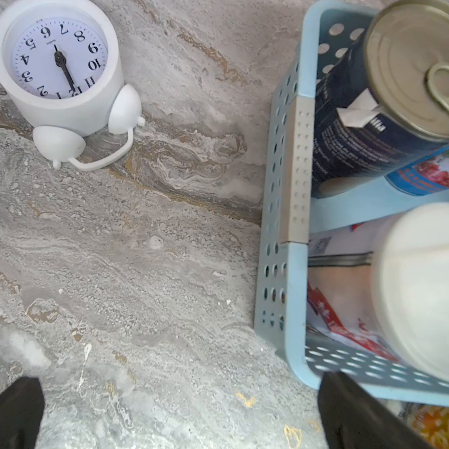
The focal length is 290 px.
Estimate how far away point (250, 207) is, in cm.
23.9
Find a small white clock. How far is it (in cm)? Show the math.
Pixel: (58, 67)
Opposite edges: (17, 108), (118, 51)
Size in the image = √((118 − 17)² + (108 − 51)²) = 116 px
True size ≈ 7.8 cm
Depth = focal length × true size / size in the image = 290 × 7.8 / 116 = 19.5 cm
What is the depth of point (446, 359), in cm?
11.1
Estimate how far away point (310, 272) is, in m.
0.164
